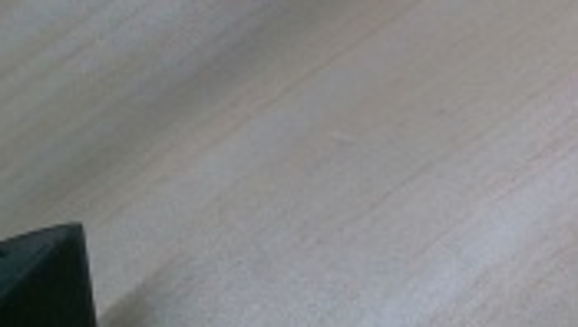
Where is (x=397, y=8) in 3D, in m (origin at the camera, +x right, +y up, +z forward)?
(0.024, 0.034, 0.159)

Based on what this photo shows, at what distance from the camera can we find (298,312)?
128 mm

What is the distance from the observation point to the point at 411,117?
0.145 metres

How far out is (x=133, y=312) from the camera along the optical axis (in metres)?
0.132

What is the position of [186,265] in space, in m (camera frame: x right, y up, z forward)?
(-0.019, -0.019, 0.135)

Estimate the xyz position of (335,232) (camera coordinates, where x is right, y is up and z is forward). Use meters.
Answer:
(0.009, -0.013, 0.135)

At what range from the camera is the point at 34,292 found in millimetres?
83

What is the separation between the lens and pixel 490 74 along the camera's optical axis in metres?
0.148

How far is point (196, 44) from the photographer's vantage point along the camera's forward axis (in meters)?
0.157

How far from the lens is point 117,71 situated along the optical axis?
0.157m

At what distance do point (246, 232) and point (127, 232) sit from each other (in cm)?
2.2

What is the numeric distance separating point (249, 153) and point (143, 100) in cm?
2.6

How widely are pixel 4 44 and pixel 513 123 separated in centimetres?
11.0

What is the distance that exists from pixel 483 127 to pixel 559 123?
15 millimetres

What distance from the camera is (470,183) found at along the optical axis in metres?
0.136

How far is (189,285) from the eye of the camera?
0.133 m

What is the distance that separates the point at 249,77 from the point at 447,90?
4.1cm
